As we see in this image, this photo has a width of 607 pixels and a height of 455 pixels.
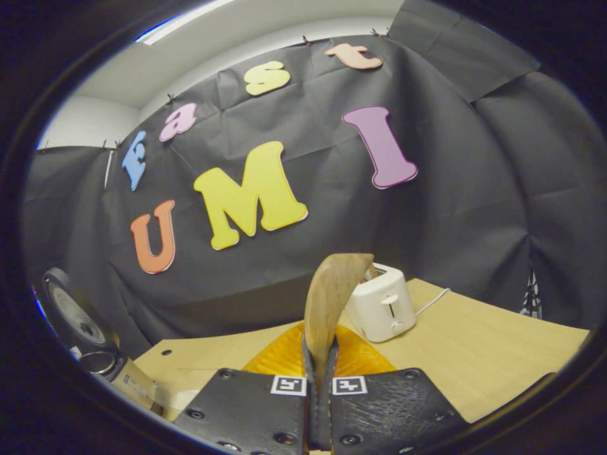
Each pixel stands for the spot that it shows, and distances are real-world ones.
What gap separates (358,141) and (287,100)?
1.039ft

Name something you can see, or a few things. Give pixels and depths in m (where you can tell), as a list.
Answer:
- wooden spoon (332, 297)
- white toaster (382, 309): 0.352 m

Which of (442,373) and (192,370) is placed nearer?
(442,373)

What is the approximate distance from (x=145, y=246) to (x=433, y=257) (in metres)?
1.10

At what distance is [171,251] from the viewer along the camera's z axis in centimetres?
66.8

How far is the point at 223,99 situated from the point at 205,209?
0.54 m

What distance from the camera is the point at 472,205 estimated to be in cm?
50.5

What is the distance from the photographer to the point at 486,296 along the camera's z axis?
50.1 cm

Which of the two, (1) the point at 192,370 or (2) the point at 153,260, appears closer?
(1) the point at 192,370

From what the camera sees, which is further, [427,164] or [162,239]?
[162,239]

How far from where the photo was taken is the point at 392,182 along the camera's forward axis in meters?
0.54

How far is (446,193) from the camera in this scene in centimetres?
52.1

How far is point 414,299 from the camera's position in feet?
1.62

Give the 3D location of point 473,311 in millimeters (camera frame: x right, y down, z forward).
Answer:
(391, 208, 321)

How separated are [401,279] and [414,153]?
429mm

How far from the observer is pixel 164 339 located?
697 mm

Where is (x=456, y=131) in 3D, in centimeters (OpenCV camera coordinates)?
(50.6, -39.2, 49.4)

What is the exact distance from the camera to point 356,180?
0.55 m
